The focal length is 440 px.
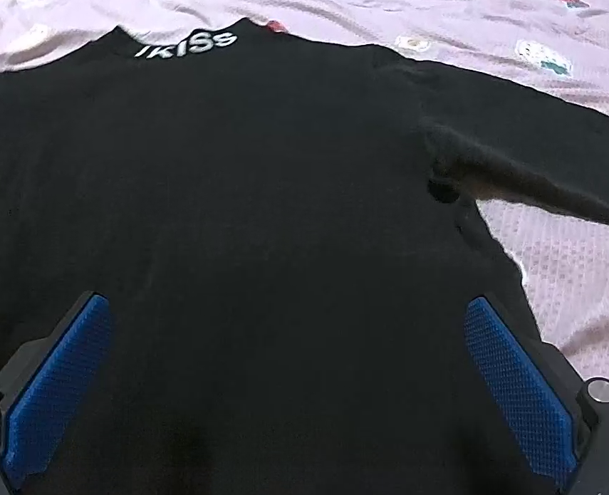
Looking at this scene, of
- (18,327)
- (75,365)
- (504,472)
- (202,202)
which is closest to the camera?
(75,365)

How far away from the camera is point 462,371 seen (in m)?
0.167

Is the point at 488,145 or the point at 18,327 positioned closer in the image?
the point at 18,327

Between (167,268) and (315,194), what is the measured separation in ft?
0.298

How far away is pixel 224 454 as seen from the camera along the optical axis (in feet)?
0.500

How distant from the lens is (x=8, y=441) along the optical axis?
0.059m

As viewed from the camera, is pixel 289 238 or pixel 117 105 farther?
pixel 117 105

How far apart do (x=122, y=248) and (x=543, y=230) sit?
230 millimetres

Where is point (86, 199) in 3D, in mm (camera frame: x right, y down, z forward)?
(-129, -25, 235)

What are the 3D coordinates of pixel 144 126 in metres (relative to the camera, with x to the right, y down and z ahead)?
(-0.110, -0.081, 0.277)

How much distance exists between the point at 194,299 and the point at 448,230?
0.439 feet

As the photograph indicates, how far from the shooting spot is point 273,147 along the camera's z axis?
267mm

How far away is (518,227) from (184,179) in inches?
7.60

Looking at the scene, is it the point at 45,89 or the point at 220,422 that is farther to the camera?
the point at 45,89

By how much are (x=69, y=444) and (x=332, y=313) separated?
0.127m

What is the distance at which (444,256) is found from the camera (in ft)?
0.684

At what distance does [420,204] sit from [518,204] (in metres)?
0.062

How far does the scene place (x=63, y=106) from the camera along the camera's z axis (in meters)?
0.294

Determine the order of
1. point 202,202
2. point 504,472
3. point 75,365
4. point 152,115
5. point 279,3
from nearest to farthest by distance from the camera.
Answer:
point 75,365, point 504,472, point 202,202, point 152,115, point 279,3

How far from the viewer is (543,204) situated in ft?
0.775

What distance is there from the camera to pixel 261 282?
0.203 meters

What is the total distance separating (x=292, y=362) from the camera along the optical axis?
17.7 centimetres

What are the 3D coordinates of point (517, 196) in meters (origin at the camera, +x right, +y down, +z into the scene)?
(0.128, -0.026, 0.240)
